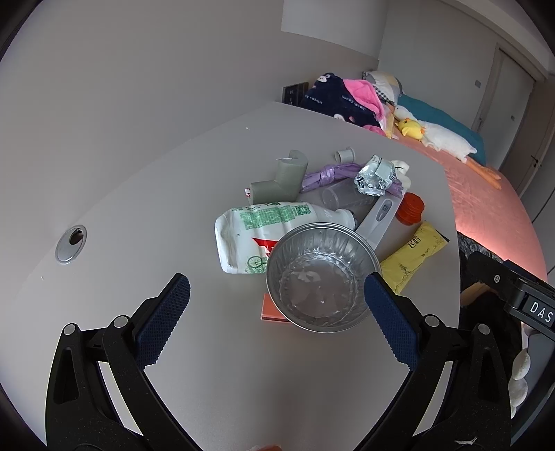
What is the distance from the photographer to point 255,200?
0.758 feet

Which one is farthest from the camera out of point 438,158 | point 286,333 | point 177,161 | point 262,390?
point 438,158

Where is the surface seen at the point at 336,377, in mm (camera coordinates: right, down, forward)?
(47, 126, 134)

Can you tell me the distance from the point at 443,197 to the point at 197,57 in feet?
1.662

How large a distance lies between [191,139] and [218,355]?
1.169 feet

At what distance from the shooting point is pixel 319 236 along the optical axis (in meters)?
0.166

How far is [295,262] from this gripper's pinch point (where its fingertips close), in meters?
0.043

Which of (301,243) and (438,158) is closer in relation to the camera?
(301,243)

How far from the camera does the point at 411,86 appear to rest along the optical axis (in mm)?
1968

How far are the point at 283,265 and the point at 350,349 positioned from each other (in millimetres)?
94

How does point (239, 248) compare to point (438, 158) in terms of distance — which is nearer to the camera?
point (239, 248)

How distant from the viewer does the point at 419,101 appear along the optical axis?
1460mm

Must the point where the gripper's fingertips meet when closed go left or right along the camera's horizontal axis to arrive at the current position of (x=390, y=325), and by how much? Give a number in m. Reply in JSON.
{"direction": "right", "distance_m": 0.048}

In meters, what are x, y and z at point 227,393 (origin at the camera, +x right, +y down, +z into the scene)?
(-0.039, 0.131, 0.120)

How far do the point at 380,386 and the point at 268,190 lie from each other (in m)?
0.225

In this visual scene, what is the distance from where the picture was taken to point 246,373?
134 mm

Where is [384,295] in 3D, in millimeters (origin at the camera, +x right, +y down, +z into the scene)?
(47, 33, 84)

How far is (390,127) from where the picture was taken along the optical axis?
3.921 feet

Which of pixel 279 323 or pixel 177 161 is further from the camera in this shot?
pixel 177 161

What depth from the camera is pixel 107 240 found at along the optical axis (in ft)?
0.645

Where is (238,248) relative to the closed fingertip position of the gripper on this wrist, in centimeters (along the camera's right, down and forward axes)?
(-3.3, -1.2, 4.4)

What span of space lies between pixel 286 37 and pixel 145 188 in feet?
1.704

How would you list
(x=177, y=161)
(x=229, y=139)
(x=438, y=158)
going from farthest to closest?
(x=438, y=158)
(x=229, y=139)
(x=177, y=161)

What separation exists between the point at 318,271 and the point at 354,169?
0.495ft

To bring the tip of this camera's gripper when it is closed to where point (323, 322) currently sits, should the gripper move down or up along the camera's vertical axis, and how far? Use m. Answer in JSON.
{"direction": "down", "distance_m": 0.041}

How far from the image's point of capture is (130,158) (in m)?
0.262

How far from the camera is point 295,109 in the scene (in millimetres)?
506
